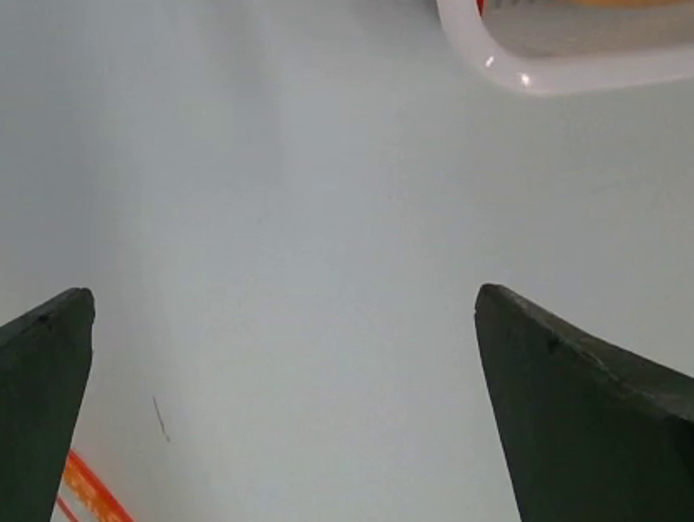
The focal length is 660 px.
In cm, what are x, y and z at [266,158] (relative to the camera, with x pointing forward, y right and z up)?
(32.1, -4.0, 5.2)

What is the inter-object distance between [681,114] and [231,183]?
9.79 inches

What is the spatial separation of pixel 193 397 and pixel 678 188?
0.29 metres

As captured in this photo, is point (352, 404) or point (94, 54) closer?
point (94, 54)

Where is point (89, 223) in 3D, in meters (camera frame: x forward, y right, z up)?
(0.308, -0.125, 0.019)

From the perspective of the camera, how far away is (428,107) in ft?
1.10

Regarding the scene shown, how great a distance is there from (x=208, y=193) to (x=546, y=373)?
23.4 centimetres

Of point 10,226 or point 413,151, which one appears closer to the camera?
point 10,226

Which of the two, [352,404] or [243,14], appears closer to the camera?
[243,14]

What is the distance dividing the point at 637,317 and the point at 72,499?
32.2 cm

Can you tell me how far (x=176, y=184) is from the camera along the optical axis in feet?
1.03

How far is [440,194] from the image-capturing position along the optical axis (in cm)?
34.4

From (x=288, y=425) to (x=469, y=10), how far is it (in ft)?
0.74

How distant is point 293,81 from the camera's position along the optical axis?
1.039ft

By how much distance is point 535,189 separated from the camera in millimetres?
356

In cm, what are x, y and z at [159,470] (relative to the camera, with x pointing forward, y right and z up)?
(34.0, -9.8, -10.9)

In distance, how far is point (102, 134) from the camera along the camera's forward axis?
30.1cm

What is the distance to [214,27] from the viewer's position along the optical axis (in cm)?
30.4

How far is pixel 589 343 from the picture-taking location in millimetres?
111

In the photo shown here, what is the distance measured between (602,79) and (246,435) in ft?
0.79

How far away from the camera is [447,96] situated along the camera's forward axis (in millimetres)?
335
